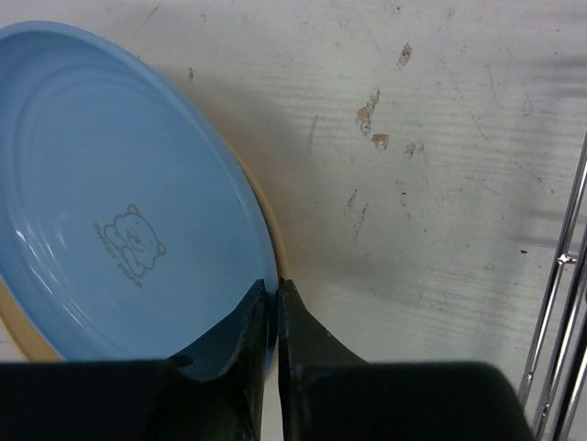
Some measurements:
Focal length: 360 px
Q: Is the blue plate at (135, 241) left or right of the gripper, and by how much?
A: Measured sideways from the fingers, the position of the blue plate is 7.1 centimeters left.
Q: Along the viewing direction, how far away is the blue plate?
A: The blue plate has a depth from the camera of 17.3 centimeters.
